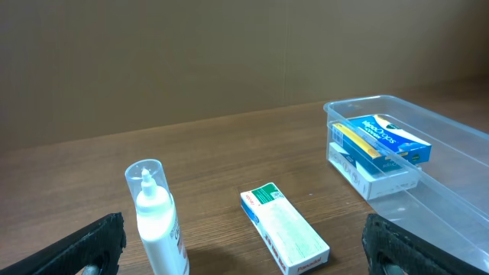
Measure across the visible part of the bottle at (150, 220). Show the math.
Physical size ≈ 3.2 cm
Endpoints: (137, 224), (176, 214)
Size in pixels = √((176 - 137)² + (224 - 214)²) = 40 px
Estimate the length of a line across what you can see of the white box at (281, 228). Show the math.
Physical size ≈ 5.2 cm
Endpoints: (263, 240), (302, 216)
Size in pixels = √((302 - 263)² + (240 - 216)²) = 46 px
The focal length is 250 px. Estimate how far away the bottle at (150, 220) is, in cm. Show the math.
Depth = focal length · physical size / size in pixels = 250 · 3.2 / 40 = 20.0 cm
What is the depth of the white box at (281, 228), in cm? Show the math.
Depth = focal length · physical size / size in pixels = 250 · 5.2 / 46 = 28.3 cm
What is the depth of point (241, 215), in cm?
34.1
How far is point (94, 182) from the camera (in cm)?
43.2
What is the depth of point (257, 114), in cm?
63.7
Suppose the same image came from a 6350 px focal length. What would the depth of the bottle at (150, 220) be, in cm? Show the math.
Depth = focal length · physical size / size in pixels = 6350 · 3.2 / 40 = 508.0 cm
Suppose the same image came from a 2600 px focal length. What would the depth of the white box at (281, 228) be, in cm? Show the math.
Depth = focal length · physical size / size in pixels = 2600 · 5.2 / 46 = 293.9 cm
